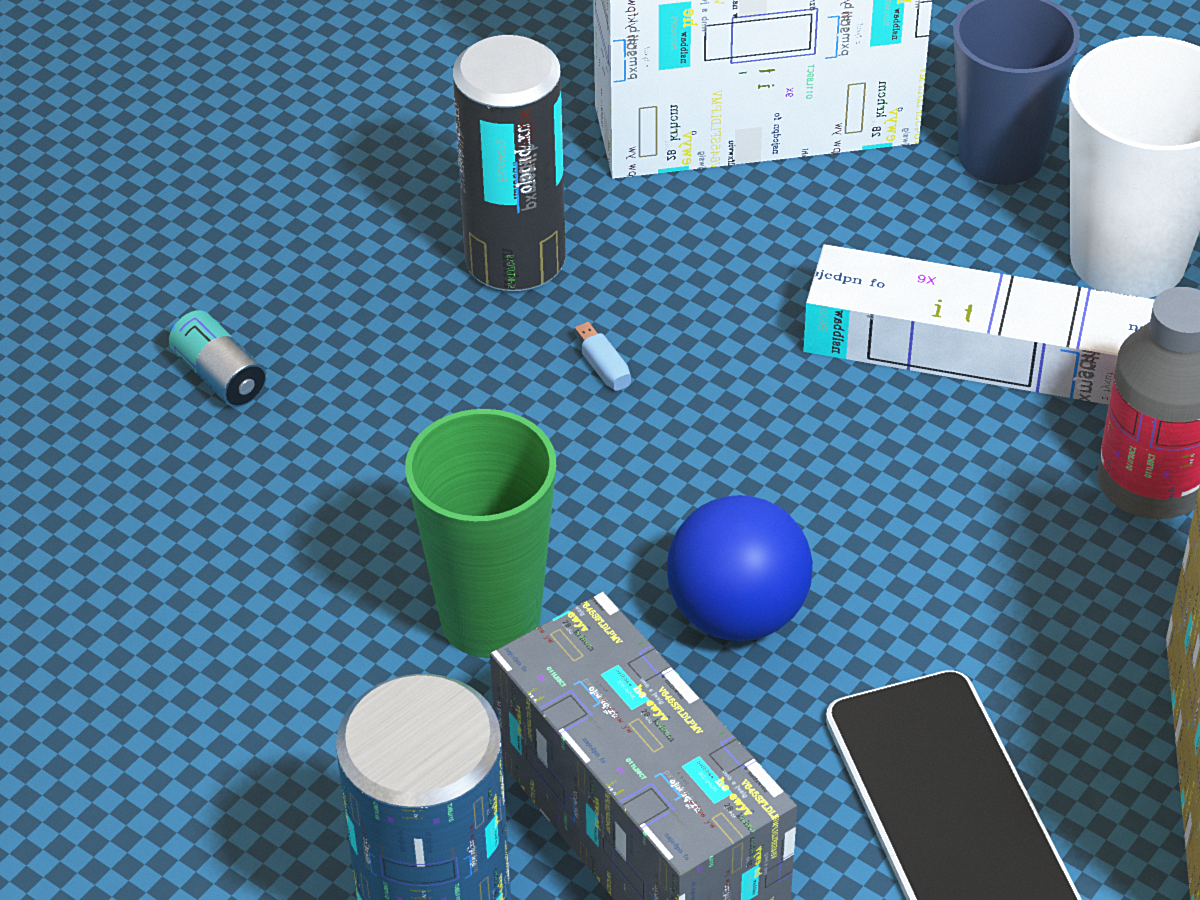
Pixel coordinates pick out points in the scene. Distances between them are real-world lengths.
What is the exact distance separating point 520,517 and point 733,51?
358 millimetres

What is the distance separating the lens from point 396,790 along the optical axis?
1117 mm

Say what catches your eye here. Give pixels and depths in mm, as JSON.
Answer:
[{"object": "battery", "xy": [217, 358], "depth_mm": 1413}, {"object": "cup", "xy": [1010, 84], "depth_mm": 1465}]

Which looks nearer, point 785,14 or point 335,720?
point 335,720

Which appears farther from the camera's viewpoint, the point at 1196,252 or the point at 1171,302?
the point at 1196,252

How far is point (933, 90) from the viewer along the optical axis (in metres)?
1.58

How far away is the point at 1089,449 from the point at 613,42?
12.66 inches

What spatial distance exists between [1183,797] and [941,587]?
159mm

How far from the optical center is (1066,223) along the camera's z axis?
59.35 inches

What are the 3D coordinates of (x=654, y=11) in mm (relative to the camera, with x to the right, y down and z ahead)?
(28, -225, 1454)

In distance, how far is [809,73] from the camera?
4.925ft

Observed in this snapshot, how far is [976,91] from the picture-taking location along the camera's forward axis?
1.48 meters

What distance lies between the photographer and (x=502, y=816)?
1.17m

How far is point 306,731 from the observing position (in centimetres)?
128.8

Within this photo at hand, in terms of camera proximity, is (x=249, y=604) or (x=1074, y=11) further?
(x=1074, y=11)

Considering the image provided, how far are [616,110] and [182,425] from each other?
11.27 inches

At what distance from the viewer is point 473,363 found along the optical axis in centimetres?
144.3

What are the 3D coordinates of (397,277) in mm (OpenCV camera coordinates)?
(-106, -90, 1486)
